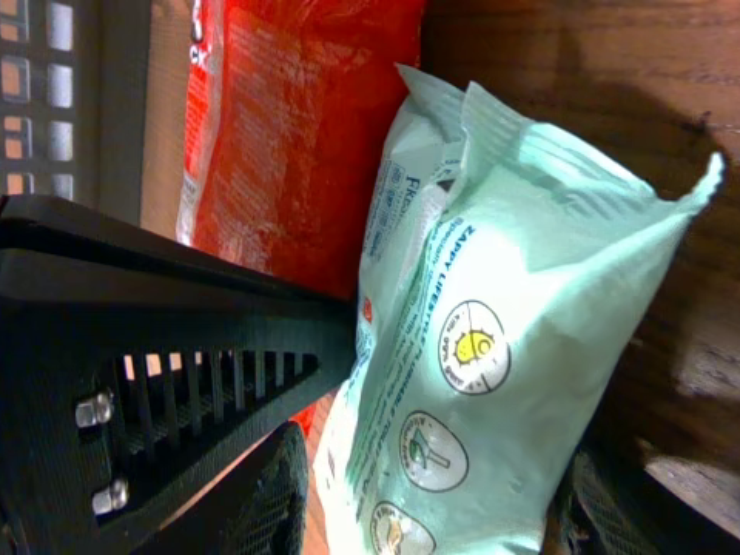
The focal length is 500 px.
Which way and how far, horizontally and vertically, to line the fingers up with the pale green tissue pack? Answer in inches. 0.6 inches to the right, then 1.8 inches up
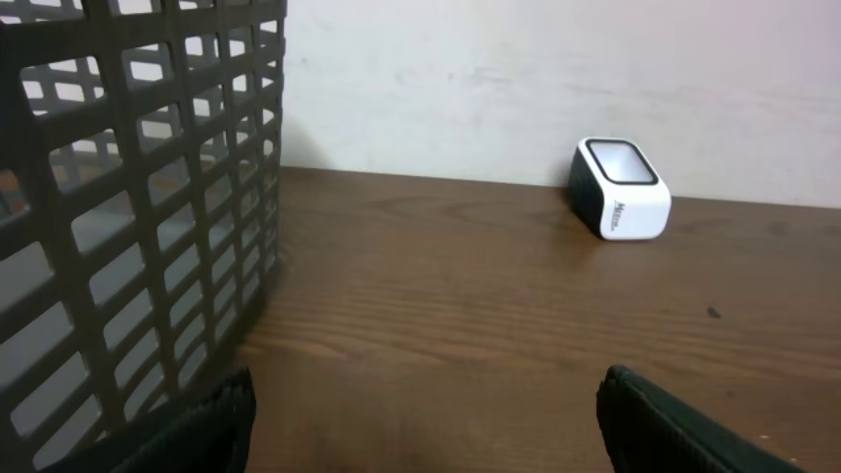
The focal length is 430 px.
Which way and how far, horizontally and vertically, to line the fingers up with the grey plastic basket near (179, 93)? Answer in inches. 4.0 inches to the left, then 1.9 inches up
